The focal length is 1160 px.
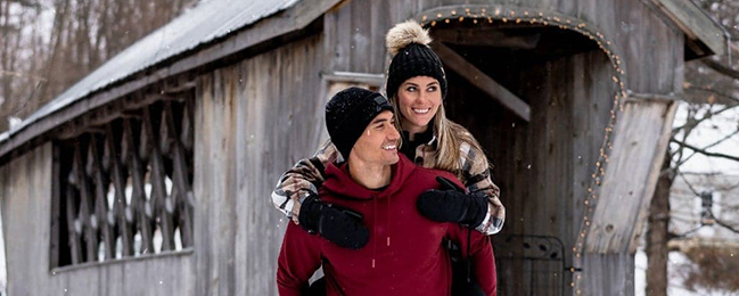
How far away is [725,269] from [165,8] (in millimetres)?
13295

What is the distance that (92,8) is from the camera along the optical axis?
27.3 metres

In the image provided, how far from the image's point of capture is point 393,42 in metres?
4.19

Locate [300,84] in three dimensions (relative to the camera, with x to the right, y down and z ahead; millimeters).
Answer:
(-416, -378, 6965)

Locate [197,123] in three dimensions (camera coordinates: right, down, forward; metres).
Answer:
(-1.24, -0.18, 8.42)

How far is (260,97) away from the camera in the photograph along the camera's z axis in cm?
746

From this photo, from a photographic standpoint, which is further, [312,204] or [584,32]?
[584,32]

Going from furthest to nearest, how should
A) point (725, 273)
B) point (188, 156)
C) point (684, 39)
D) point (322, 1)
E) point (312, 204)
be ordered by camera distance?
point (725, 273)
point (188, 156)
point (684, 39)
point (322, 1)
point (312, 204)

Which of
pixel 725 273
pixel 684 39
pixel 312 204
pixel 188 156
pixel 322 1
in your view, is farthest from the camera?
pixel 725 273

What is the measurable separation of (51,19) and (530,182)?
24.5m

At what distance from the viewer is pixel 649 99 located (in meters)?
7.37

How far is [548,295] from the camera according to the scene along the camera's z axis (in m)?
8.73

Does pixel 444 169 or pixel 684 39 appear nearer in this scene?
pixel 444 169

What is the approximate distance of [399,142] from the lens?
12.3 feet

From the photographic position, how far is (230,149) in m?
7.89

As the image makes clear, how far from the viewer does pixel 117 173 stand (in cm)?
1040

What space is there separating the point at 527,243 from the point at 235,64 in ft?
9.31

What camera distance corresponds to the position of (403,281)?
352 centimetres

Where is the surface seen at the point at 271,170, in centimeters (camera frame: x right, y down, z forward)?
(-61, 14, 730)

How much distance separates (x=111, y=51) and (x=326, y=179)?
2286 centimetres

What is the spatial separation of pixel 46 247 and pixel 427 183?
9342mm

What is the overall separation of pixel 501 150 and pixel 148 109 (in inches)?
115

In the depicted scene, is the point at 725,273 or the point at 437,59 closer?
the point at 437,59
